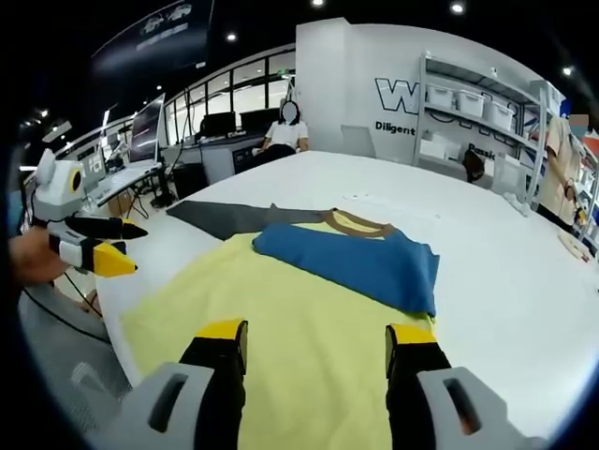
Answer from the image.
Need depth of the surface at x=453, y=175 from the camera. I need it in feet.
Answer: about 5.1 feet
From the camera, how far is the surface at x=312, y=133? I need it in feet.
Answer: about 8.1 feet
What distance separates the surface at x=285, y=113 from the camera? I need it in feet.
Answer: about 6.5 feet
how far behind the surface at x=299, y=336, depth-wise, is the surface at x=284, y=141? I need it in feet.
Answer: about 6.0 feet
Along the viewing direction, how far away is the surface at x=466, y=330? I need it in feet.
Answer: about 0.6 feet
